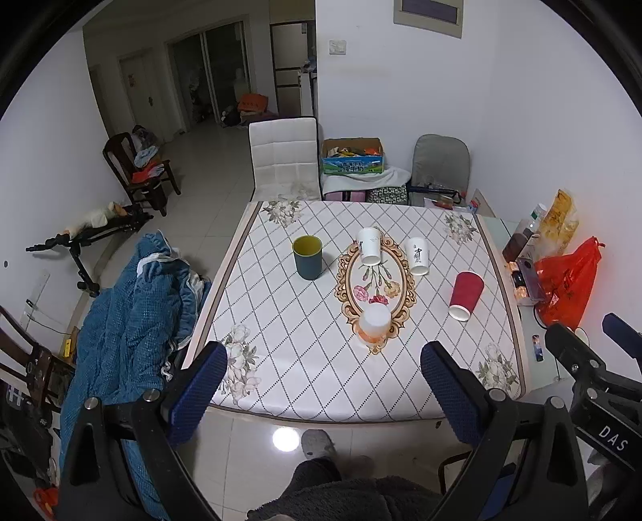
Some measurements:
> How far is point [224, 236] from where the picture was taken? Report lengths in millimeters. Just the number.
1813
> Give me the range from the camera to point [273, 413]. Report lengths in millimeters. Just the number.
451
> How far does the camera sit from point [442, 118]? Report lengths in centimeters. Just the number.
112.7
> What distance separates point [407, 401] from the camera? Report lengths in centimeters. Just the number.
45.2
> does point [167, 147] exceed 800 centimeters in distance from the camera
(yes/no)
no
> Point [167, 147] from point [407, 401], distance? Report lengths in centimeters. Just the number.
482.8
